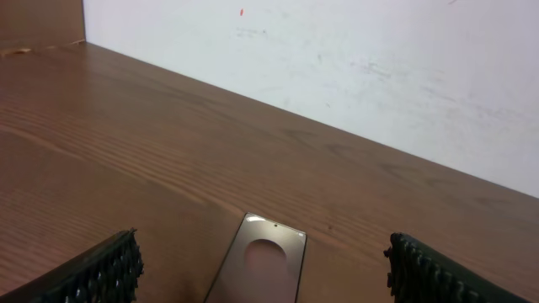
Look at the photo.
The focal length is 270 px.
- finger-to-phone located at 262,269 gap: 0.190 m
